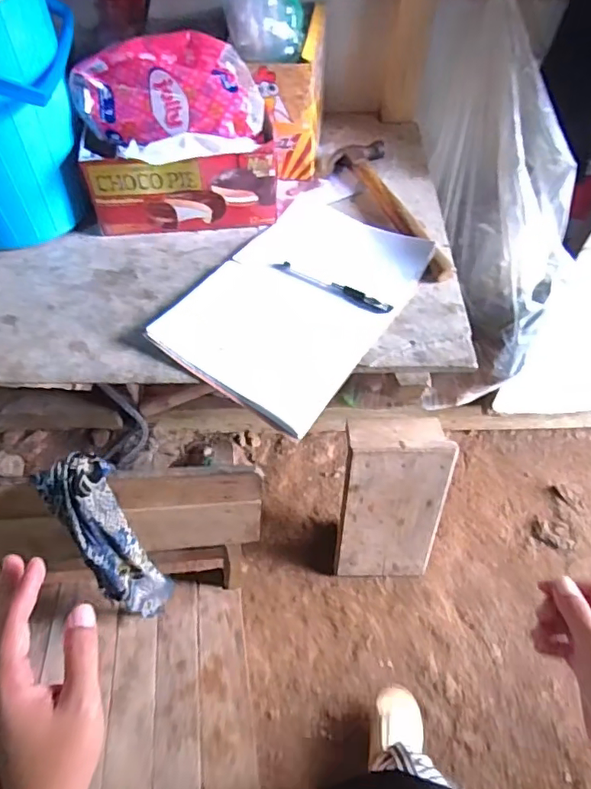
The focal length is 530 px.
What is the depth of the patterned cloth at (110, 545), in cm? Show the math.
Edge pixels: (61, 459), (159, 612)
Physical size ≈ 22.5 cm
Size in the image = √((159 − 61)² + (612 − 459)²) = 182 px
Depth = focal length × physical size / size in the image = 530 × 22.5 / 182 = 65.5 cm
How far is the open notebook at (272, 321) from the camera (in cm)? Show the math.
Edge pixels: (350, 217), (216, 390)
Physical size ≈ 26.7 cm
Size in the image = √((350 − 216)² + (390 − 217)²) = 219 px
Depth = focal length × physical size / size in the image = 530 × 26.7 / 219 = 64.6 cm
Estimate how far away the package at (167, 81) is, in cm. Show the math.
Edge pixels: (71, 93), (254, 82)
Physical size ≈ 21.5 cm
Size in the image = √((254 − 71)² + (93 − 82)²) = 183 px
Depth = focal length × physical size / size in the image = 530 × 21.5 / 183 = 62.3 cm
